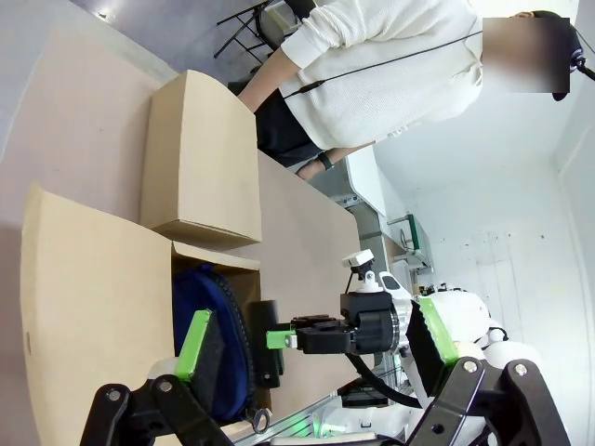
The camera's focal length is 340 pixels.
What is the depth value of the pouch at (234, 359)?
A) 63.5 cm B) 39.7 cm C) 24.8 cm D) 101.6 cm
Answer: B) 39.7 cm
between the stapler at (262, 345) and point (439, 111) which is further from camera
A) the stapler at (262, 345) B) point (439, 111)
Answer: B) point (439, 111)
How much more depth does point (489, 244) have than point (223, 78)?
A) 96.5 cm B) 47.3 cm
Answer: A) 96.5 cm
What depth would a depth sensor at the camera report for the smaller tan box at (200, 158)?
A) 44.5 cm B) 93.2 cm C) 195.0 cm
Answer: A) 44.5 cm
Let me know whether point (458, 91) is farther from the camera than 100 cm.
A) No B) Yes
Answer: A) No
In this picture, how far from the camera is point (48, 164)?
A) 7.9 cm B) 32.3 cm C) 65.5 cm D) 15.9 cm
Answer: B) 32.3 cm
